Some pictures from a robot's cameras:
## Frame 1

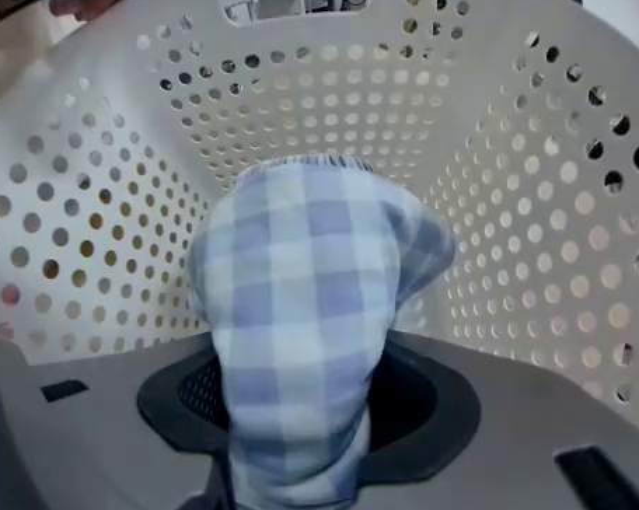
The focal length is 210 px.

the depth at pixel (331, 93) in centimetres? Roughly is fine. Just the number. 12
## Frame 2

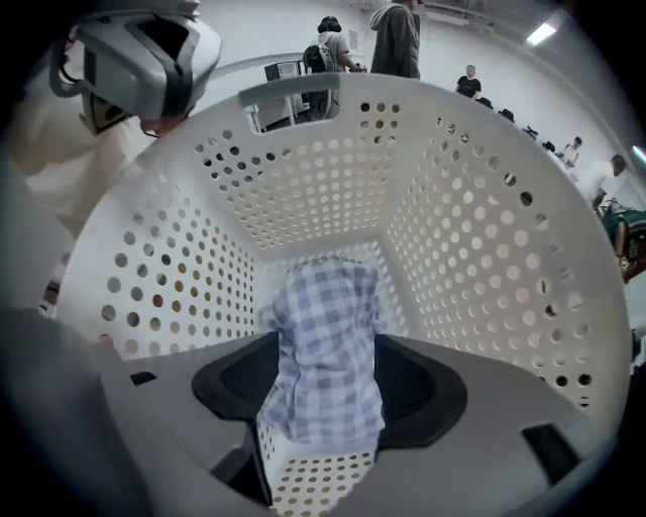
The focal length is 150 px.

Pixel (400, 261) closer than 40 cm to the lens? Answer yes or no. Yes
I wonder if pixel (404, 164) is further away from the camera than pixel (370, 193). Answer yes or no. No
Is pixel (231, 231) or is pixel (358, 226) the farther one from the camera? pixel (358, 226)
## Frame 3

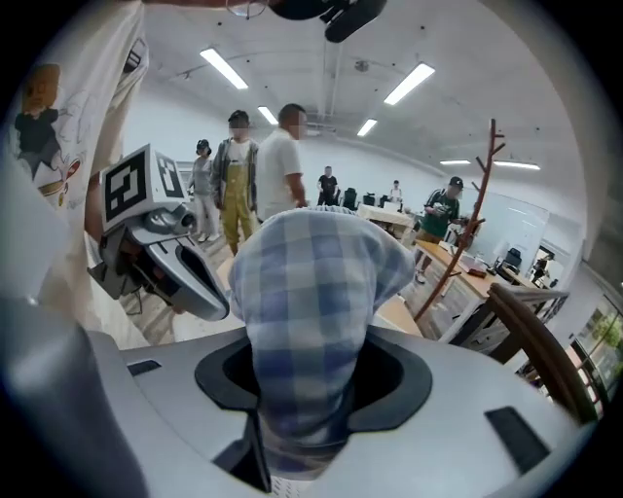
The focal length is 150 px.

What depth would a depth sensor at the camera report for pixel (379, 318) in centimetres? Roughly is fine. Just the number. 22
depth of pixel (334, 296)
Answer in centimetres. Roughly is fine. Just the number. 8
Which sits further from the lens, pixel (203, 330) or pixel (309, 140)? pixel (309, 140)
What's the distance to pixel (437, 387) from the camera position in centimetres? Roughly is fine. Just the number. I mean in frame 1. 6
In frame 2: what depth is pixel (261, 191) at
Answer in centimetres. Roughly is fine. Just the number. 15
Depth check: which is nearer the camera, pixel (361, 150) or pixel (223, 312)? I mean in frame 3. pixel (223, 312)
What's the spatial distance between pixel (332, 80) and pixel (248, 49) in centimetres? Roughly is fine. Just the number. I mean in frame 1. 6
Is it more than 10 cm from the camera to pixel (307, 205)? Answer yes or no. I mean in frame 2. Yes
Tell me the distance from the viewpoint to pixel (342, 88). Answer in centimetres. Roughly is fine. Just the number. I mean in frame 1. 12
